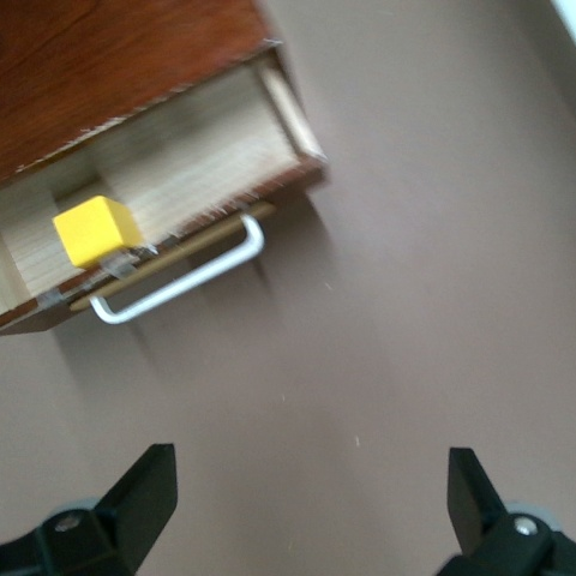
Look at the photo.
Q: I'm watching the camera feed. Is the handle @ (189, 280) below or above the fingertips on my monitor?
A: above
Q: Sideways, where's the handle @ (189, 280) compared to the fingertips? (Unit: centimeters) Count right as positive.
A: -13.1
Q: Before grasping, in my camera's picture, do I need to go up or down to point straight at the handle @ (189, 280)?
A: up
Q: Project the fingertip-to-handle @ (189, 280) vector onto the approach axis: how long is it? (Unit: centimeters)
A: 26.6
